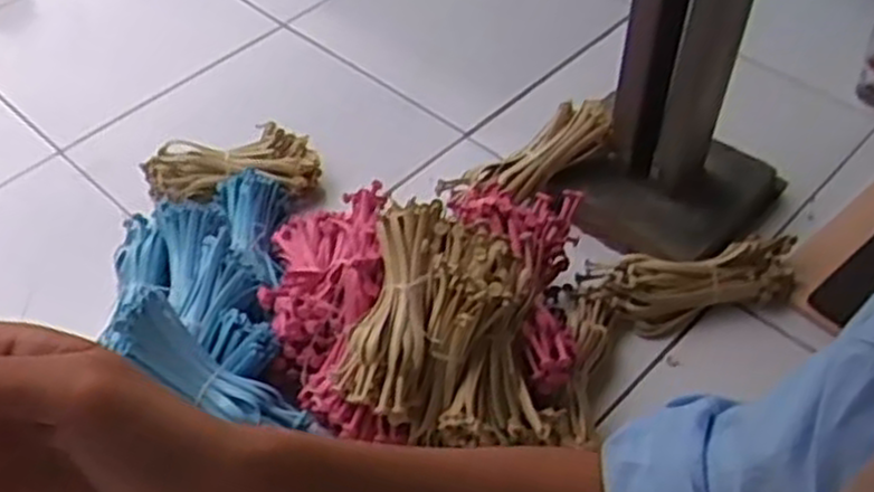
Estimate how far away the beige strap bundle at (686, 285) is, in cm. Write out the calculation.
Edges: (580, 294), (791, 266)
Actual size ≈ 23.5 cm
Size in the image = √((791 - 580)² + (294 - 266)²) = 213 px
Focal length ≈ 870 px
Distance = focal length × actual size / size in the image = 870 × 23.5 / 213 = 96.0 cm
